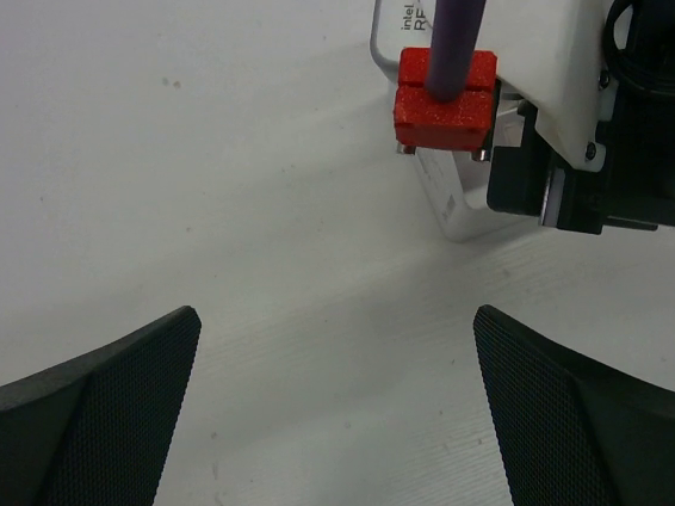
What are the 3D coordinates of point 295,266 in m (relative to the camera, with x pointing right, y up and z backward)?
(-0.032, -0.010, -0.353)

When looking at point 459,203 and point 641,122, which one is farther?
point 459,203

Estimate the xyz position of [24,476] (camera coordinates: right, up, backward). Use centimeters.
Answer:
(-4.9, -3.5, -7.4)

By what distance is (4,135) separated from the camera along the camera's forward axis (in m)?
0.397

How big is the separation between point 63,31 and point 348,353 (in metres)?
0.381

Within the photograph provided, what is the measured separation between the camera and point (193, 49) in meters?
0.413

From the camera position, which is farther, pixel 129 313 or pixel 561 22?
pixel 129 313

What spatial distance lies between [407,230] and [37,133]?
0.318 metres

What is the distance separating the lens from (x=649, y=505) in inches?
2.56

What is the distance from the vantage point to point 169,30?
420mm

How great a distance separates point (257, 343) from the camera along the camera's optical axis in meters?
0.338

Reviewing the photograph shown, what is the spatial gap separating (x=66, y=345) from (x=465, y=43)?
14.07 inches

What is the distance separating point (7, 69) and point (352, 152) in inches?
12.29

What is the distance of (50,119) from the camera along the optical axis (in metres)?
0.399

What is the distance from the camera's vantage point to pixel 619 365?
32.0 centimetres

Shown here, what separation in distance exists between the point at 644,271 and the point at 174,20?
44.5 centimetres

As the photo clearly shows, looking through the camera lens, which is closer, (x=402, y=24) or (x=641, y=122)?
(x=402, y=24)

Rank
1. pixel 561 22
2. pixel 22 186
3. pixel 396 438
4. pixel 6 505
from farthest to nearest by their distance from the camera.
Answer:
pixel 22 186 > pixel 396 438 > pixel 561 22 > pixel 6 505

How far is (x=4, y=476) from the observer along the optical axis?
0.232ft

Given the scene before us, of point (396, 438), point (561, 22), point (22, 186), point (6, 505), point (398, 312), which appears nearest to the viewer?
point (6, 505)

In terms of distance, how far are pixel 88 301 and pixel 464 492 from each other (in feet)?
0.992

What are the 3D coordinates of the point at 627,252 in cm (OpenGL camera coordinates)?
(22.1, 0.0, -34.3)

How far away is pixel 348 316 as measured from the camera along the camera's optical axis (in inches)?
13.39
